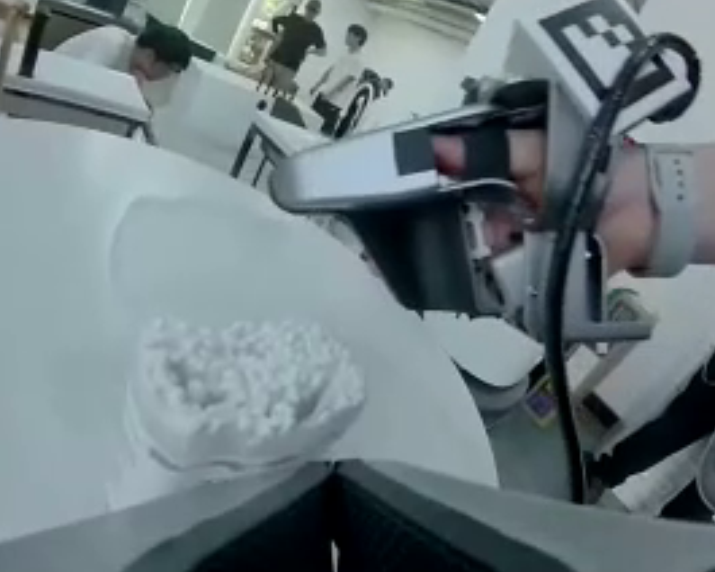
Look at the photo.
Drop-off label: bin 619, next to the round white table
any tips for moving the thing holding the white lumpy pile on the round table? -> Keep it level, move slowly
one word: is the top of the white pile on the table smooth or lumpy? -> Lumpy
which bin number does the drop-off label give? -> The label gives bin 619.
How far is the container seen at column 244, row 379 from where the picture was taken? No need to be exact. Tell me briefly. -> The depth is 11 centimetres.
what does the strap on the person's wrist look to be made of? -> Rubber or silicone
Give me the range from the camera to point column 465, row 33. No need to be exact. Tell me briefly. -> About 440 centimetres from the camera.
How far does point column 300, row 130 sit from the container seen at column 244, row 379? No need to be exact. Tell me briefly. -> It's about 190 centimetres.
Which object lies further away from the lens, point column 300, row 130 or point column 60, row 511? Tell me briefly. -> Point column 300, row 130 sits farther back.
